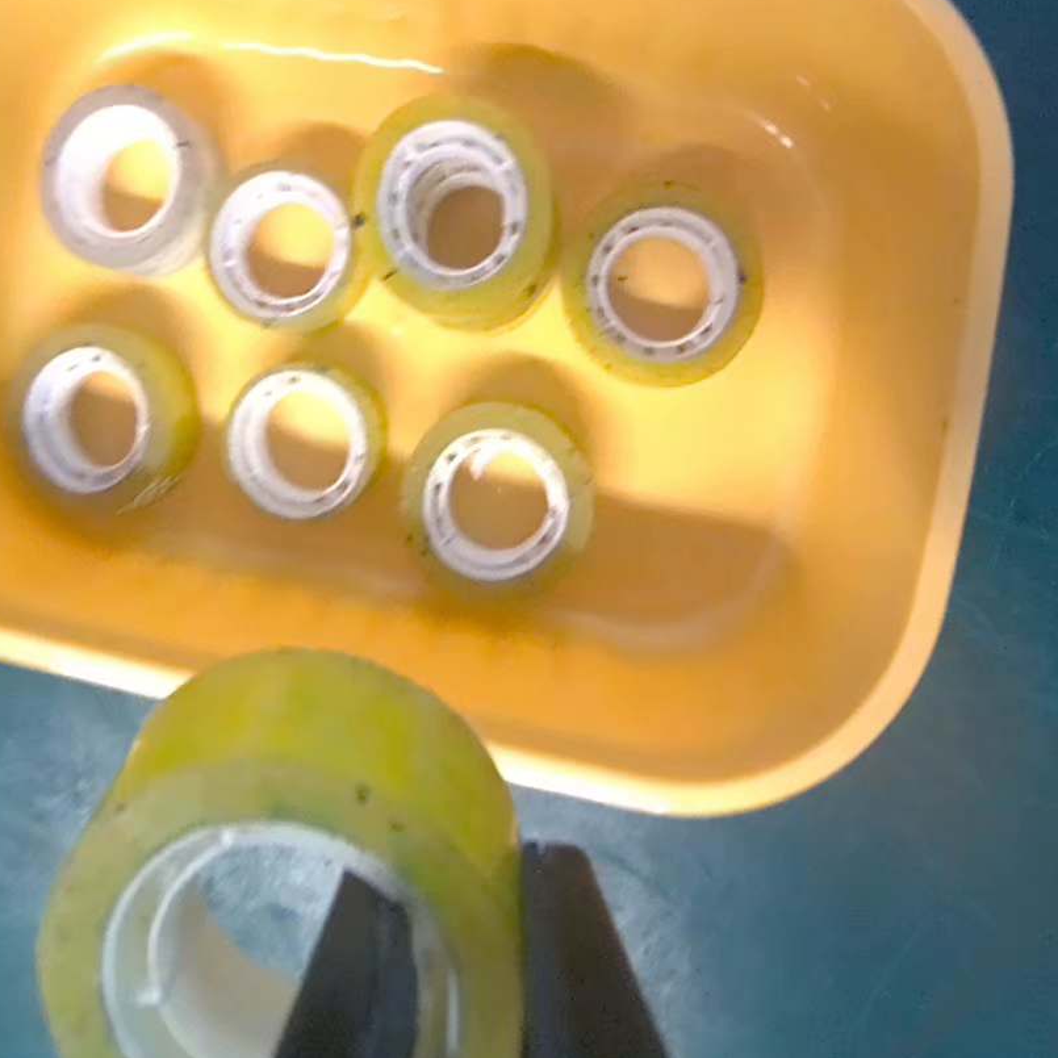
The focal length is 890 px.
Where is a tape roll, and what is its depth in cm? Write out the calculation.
Position in the image: (301, 768)
Edges: (43, 914), (520, 922)
Size in pixels = √((520 − 43)² + (922 − 914)²) = 477 px
Real size ≈ 4.5 cm
Depth = focal length × real size ÷ size in pixels = 890 × 4.5 ÷ 477 = 8.4 cm
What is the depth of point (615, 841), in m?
0.242
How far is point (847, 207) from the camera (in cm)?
22.2
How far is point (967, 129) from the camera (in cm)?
17.2
